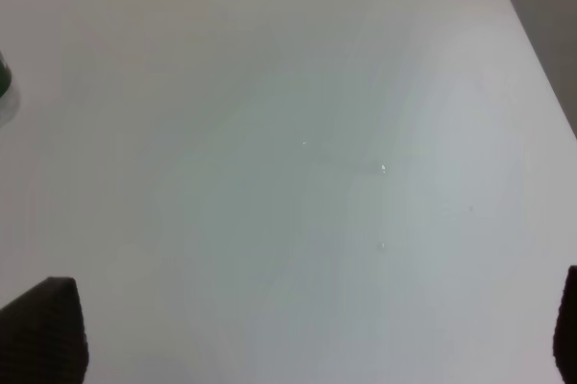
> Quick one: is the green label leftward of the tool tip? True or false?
True.
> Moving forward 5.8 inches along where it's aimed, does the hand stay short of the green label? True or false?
True.
